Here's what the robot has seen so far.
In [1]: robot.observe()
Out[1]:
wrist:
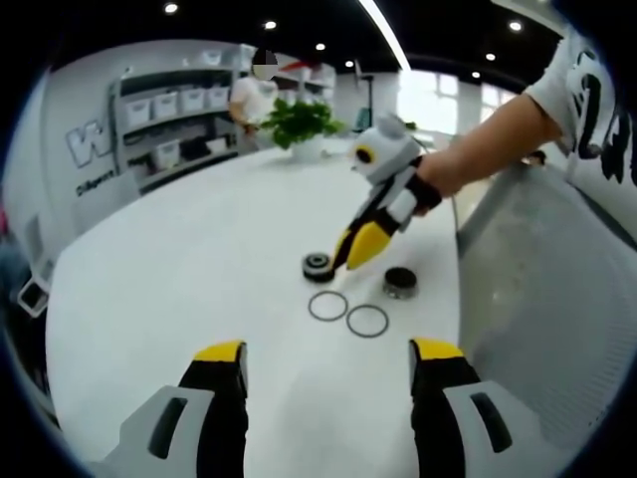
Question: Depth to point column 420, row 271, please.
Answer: Roughly 27 cm

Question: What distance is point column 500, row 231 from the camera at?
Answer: Roughly 25 cm

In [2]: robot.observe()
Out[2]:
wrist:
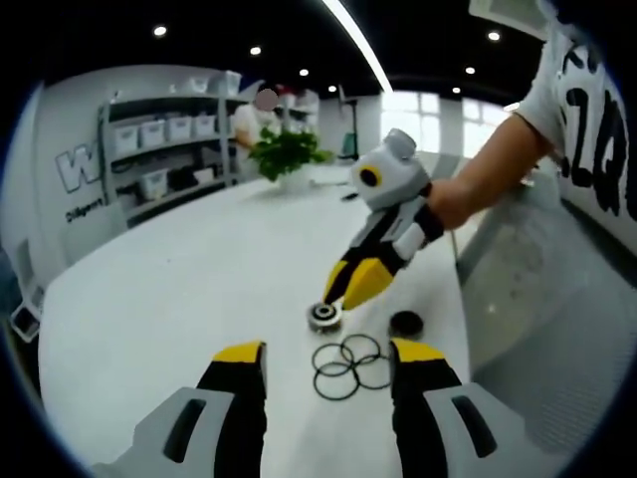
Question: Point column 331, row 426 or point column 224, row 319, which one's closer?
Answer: Point column 331, row 426

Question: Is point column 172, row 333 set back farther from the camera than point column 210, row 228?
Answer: No

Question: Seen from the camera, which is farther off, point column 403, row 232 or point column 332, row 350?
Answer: Point column 332, row 350

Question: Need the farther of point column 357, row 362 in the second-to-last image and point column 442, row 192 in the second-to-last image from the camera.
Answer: Point column 442, row 192 in the second-to-last image

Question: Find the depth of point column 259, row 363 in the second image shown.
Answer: Roughly 8 cm

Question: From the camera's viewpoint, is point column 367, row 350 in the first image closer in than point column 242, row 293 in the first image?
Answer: Yes

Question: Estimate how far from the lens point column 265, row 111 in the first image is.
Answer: Roughly 141 cm

